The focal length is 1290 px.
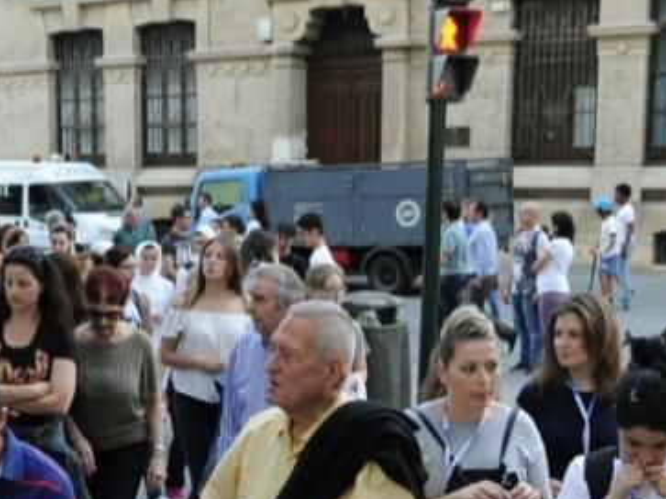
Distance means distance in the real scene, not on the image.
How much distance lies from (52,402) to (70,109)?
27.4m

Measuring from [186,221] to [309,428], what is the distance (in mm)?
16022

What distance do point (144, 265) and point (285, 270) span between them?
5.45m

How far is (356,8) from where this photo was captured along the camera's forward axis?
28176mm

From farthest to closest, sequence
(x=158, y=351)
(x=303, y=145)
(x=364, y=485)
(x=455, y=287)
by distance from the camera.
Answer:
(x=303, y=145)
(x=455, y=287)
(x=158, y=351)
(x=364, y=485)

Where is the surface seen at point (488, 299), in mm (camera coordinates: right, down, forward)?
(1952, 667, 16958)

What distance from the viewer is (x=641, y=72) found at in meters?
25.5

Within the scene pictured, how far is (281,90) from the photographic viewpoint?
28.7 metres

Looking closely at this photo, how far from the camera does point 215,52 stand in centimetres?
2940

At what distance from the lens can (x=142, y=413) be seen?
622 centimetres

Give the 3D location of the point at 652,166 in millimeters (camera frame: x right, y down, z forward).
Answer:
(5859, -1489, 25568)

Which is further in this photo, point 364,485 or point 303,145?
point 303,145

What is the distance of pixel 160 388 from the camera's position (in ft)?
21.2

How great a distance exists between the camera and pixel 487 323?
448cm

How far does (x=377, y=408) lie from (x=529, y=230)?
11.6 m

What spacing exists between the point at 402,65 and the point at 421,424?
23.5 metres

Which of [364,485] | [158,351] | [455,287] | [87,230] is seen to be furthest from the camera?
[87,230]

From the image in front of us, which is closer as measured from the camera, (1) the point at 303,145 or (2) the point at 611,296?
(2) the point at 611,296

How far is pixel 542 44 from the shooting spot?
26.5m

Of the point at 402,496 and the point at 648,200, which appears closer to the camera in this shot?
the point at 402,496

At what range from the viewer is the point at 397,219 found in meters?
22.1

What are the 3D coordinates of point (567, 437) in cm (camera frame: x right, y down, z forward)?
(91, 74, 518)

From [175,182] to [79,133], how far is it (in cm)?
349
